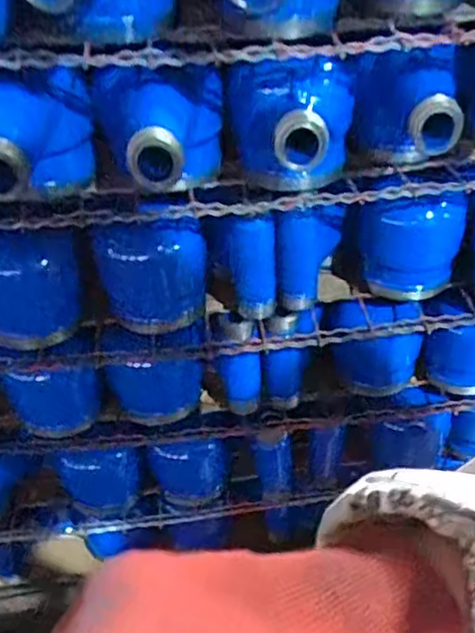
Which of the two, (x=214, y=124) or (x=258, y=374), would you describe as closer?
(x=214, y=124)

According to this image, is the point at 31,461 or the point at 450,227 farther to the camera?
the point at 31,461

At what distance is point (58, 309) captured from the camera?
1.700 feet

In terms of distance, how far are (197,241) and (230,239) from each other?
0.03 m

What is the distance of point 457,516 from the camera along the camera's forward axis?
18.6 centimetres

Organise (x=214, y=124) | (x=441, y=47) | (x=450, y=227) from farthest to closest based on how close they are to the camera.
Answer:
1. (x=450, y=227)
2. (x=214, y=124)
3. (x=441, y=47)

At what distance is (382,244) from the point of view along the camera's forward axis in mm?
524

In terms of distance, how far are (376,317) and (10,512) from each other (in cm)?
39.9

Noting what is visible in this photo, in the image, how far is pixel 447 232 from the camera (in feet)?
1.72

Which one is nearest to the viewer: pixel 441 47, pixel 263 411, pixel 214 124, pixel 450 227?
pixel 441 47

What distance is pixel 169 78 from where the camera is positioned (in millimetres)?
416

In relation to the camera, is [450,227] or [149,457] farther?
[149,457]

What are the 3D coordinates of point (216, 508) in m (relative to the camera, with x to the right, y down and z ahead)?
(-0.022, 0.196, 0.628)

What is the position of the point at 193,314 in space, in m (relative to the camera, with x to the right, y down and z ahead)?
(-0.035, 0.002, 0.532)

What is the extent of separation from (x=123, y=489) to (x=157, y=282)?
9.24 inches

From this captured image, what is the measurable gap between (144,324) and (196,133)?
152 mm

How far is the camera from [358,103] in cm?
46.4

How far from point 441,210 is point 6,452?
42.7cm

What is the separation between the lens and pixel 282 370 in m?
0.57

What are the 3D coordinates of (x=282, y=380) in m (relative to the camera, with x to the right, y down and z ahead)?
(0.040, 0.060, 0.577)

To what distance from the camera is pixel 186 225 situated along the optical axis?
50.1 centimetres

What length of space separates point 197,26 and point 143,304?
0.19 m

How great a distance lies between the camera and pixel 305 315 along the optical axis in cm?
54.9
